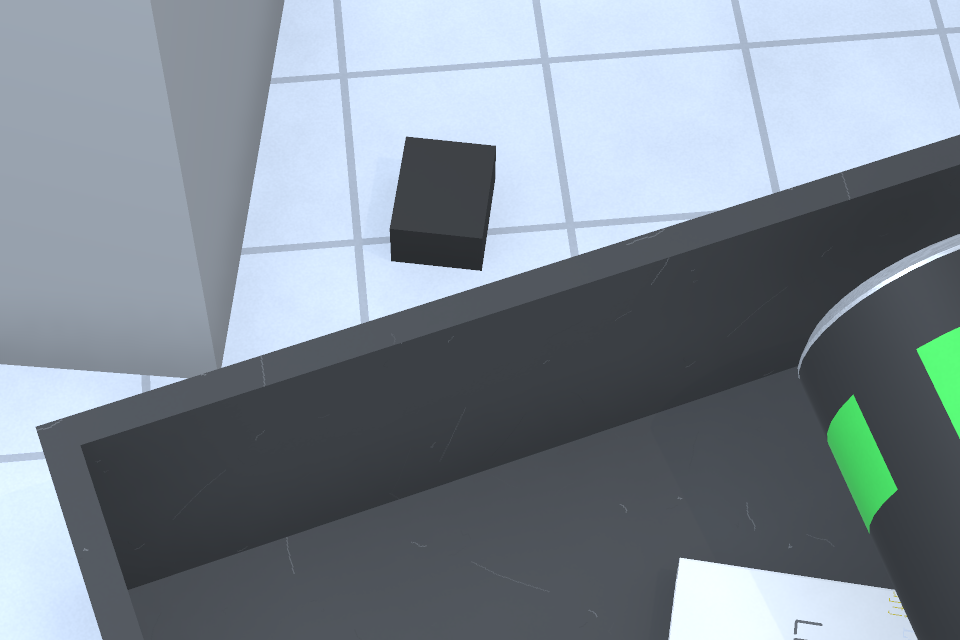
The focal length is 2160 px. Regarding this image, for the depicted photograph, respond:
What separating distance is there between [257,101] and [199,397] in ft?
0.467

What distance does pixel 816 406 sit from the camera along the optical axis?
49.2 cm

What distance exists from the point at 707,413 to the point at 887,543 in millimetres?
89

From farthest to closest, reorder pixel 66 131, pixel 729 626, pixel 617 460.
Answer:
pixel 617 460 > pixel 729 626 > pixel 66 131

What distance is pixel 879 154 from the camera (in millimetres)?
599

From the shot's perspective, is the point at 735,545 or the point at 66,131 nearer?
the point at 66,131

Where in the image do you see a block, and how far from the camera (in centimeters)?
[443,203], 57.0 centimeters

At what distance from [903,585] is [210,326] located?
0.182 meters

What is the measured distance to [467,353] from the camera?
49.1 cm

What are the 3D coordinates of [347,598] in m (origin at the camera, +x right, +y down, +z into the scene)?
(-0.032, 0.067, 0.522)

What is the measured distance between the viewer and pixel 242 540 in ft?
1.718

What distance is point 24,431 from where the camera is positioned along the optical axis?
549 mm

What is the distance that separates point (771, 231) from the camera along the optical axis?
0.497 meters

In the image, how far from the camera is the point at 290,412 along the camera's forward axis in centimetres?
48.3

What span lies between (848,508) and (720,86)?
13.7cm

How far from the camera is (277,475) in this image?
0.504 m

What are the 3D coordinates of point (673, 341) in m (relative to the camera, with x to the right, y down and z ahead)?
(0.047, 0.005, 0.522)
